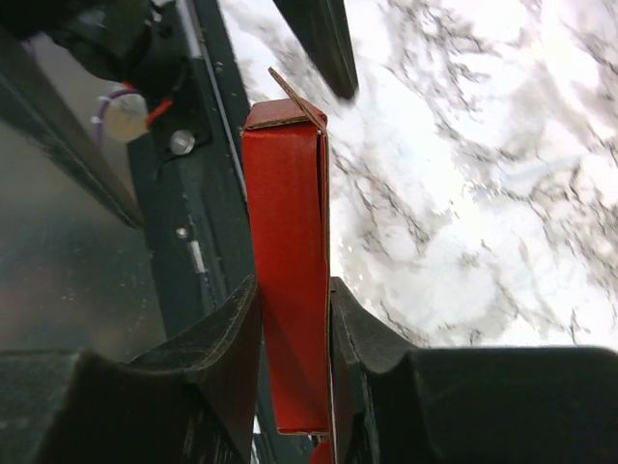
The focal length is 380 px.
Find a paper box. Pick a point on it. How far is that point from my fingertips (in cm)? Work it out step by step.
Where the fingertips would meet: at (296, 284), depth ≈ 14.9 cm
Paper box: at (288, 213), depth ≈ 12.1 cm
Ahead = object depth - fingertip depth = 12.1 - 14.9 = -2.8 cm
Right of the fingertips ≈ -0.1 cm
Down from the fingertips ≈ -2.6 cm
Distance = √(ahead² + right² + down²) = √((-2.8)² + (-0.1)² + (-2.6)²) = 3.8 cm
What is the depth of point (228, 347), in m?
0.080
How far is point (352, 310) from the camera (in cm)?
10.4
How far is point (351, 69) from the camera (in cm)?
14.0
